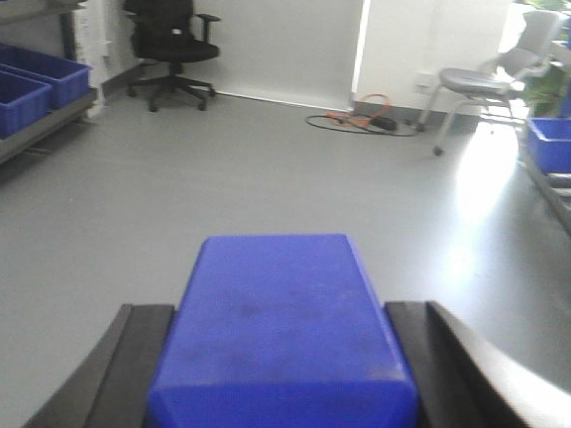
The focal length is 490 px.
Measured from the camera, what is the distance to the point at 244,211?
2163mm

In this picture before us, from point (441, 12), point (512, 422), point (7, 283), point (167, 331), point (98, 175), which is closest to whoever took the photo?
point (512, 422)

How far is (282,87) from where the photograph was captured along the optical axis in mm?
3602

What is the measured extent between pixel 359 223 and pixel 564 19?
173.7cm

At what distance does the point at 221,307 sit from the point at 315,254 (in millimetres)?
29

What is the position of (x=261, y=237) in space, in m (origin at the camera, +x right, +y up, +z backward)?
(-0.006, -0.006, -0.125)

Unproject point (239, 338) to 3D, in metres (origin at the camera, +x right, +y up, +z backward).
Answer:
(-0.008, -0.022, -0.089)

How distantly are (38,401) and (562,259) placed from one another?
1.931 metres

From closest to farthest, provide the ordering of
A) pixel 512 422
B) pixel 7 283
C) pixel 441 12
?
pixel 512 422, pixel 7 283, pixel 441 12

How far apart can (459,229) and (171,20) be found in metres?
2.213

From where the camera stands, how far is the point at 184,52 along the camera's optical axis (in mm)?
3150

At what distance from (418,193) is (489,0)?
4.952ft

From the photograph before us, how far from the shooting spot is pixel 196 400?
77 mm

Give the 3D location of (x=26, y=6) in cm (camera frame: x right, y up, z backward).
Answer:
(-113.6, 91.3, -212.8)

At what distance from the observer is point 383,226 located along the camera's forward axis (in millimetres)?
2149

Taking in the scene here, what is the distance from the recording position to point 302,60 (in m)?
3.496

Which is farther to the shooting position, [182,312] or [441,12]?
[441,12]

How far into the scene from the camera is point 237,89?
144.83 inches

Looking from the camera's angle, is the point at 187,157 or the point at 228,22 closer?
the point at 187,157

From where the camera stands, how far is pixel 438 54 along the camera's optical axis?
325.4 centimetres

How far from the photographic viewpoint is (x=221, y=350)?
0.282ft

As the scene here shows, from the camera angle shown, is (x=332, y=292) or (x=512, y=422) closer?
(x=512, y=422)
